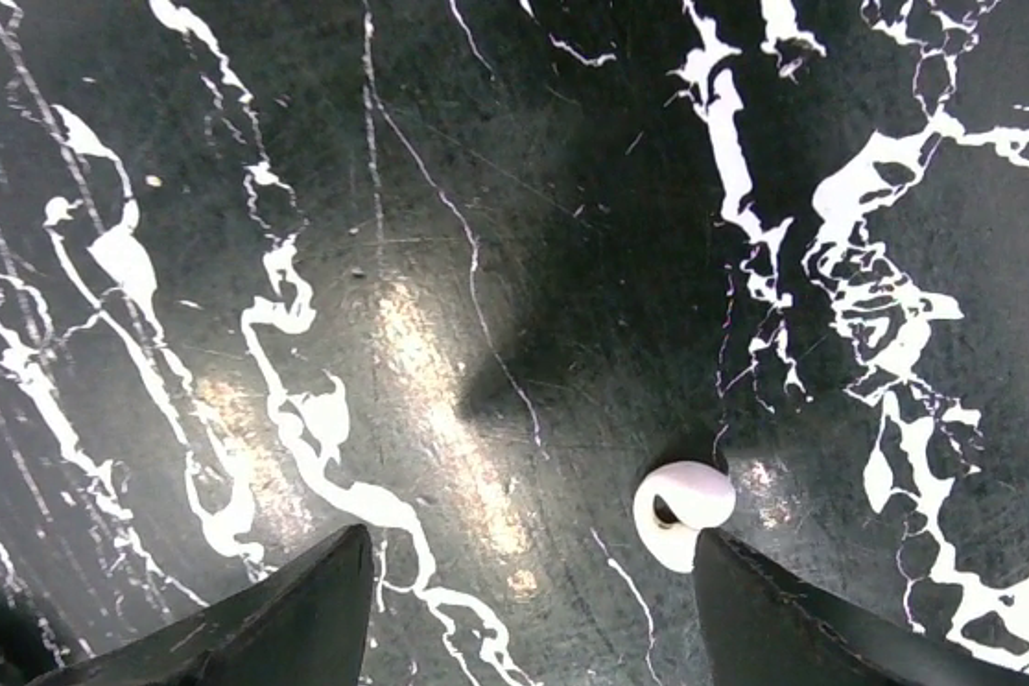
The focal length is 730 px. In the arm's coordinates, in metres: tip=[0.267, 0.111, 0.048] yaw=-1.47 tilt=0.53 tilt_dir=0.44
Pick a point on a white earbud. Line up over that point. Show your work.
White earbud: pixel (699, 493)
Going straight down, the gripper lands at: (558, 472)
Offset right in the picture ≈ 0.035 m
Offset up in the picture ≈ 0.001 m
Picture right, in the arm's axes = (cos(yaw), sin(yaw)) = (cos(-1.47), sin(-1.47)) = (0.101, -0.995)
Picture up, in the arm's axes = (-sin(yaw), cos(yaw)) = (0.995, 0.101)
Move = offset right × picture right + offset up × picture up = 0.035 × (0.101, -0.995) + 0.001 × (0.995, 0.101) = (0.005, -0.035) m
Goal = tip + move = (0.267, 0.111) + (0.005, -0.035) = (0.272, 0.076) m
Length of the move = √(0.005² + (-0.035)²) = 0.035 m
Lined up before moving (within 0.02 m)? 0.035 ≥ 0.02, so no
